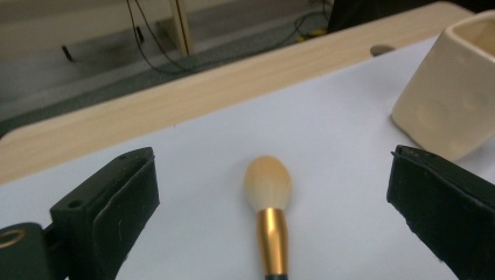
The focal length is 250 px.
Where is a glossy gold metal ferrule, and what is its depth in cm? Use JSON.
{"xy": [272, 226], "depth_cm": 19.3}
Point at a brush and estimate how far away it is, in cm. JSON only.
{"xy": [266, 179], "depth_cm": 20.6}
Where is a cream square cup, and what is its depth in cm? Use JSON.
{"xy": [444, 107], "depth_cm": 22.5}
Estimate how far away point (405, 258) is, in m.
0.203
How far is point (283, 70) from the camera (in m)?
0.381
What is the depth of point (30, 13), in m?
1.000
